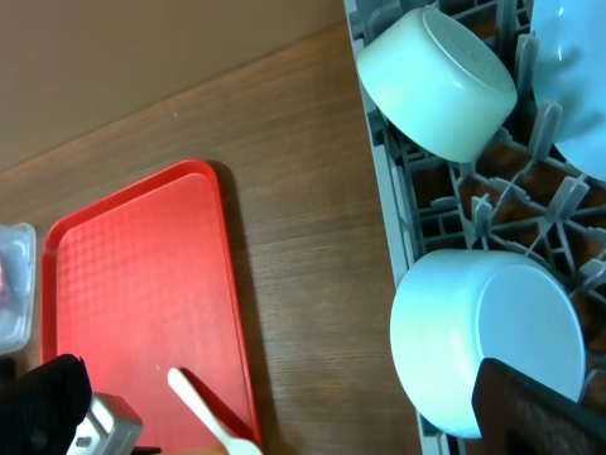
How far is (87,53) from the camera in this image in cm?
44.9

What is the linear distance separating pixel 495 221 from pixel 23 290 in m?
0.604

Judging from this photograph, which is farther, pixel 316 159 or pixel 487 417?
pixel 316 159

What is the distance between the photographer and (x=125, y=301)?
1.580ft

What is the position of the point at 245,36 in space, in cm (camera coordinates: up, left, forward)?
(21.7, 6.5, 45.8)

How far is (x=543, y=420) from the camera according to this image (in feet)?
0.240

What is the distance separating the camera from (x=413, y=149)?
1.202 feet

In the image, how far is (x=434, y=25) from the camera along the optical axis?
0.896 feet

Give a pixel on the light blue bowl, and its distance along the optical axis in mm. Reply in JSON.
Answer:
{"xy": [489, 335], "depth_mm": 216}

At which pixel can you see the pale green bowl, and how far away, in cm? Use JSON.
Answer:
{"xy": [432, 63], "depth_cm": 26.0}

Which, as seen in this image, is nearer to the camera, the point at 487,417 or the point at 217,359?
the point at 487,417

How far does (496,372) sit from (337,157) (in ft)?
1.135

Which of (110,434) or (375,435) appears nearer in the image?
(110,434)

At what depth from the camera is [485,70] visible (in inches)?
10.85

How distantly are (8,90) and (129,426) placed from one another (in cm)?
45.7

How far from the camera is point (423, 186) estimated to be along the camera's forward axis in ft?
1.212

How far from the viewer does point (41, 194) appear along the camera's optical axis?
0.603 metres

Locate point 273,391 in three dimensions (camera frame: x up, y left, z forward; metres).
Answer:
(-0.155, 0.029, 0.387)

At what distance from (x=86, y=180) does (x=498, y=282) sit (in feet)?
1.788
